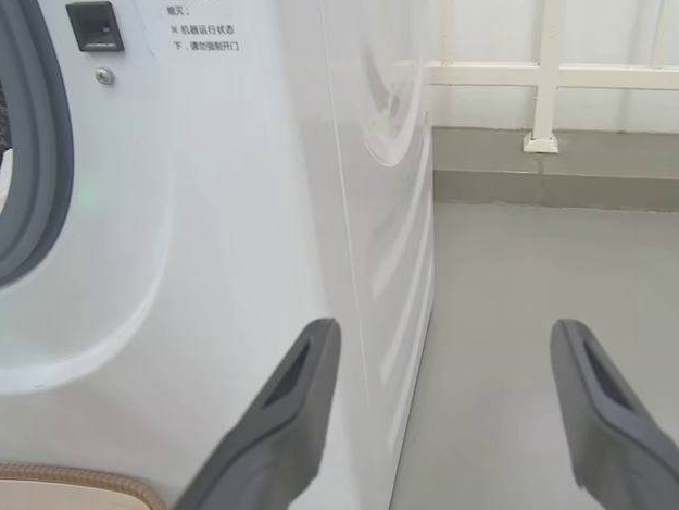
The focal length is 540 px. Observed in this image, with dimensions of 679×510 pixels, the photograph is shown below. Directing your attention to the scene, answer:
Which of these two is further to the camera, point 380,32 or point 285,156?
point 380,32

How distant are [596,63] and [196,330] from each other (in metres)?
1.001

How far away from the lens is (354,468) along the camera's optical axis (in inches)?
14.75

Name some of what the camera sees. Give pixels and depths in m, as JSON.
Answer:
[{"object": "white front-loading washer", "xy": [200, 216], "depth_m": 0.286}]

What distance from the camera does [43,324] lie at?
38.6cm

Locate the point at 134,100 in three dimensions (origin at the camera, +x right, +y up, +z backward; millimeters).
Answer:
(-98, 74, -281)

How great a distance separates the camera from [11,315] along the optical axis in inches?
15.38

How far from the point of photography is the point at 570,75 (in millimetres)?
989

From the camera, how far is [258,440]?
0.247ft

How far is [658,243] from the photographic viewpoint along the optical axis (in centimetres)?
85.9

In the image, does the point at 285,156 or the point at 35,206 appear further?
the point at 35,206

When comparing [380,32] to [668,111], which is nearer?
[380,32]

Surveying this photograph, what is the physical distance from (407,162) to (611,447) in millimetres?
454

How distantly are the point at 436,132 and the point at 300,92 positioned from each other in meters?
0.964

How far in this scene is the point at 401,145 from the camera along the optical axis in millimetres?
474

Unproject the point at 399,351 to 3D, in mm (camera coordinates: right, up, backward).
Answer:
(57, -96, -524)

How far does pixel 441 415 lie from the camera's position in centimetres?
60.7

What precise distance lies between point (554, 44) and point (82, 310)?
0.920 m
